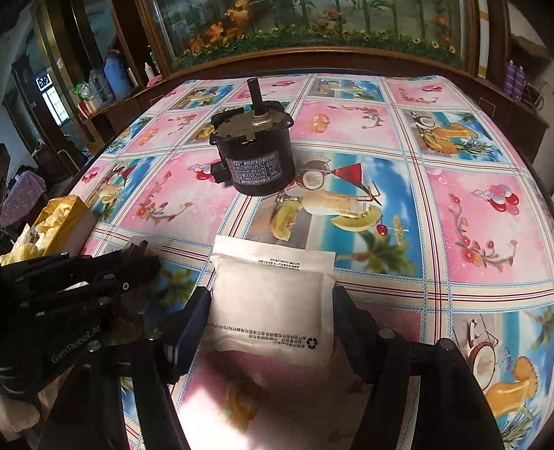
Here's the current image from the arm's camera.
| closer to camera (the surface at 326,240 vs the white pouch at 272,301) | the white pouch at 272,301 |
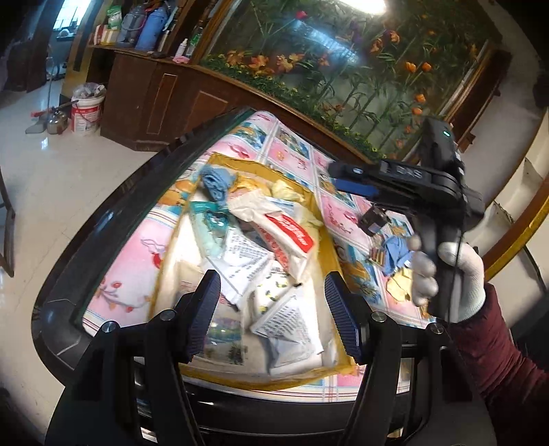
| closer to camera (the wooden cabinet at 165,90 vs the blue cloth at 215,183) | the blue cloth |
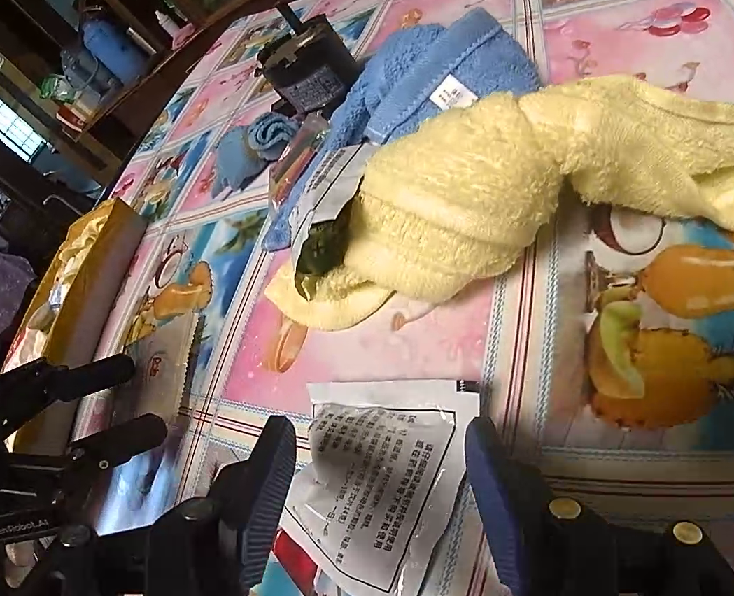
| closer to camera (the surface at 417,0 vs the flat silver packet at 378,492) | the flat silver packet at 378,492 |
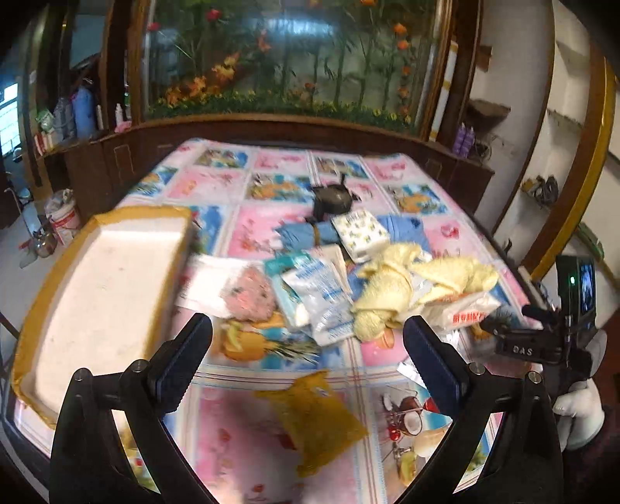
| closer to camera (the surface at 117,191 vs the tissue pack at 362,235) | the tissue pack at 362,235 |
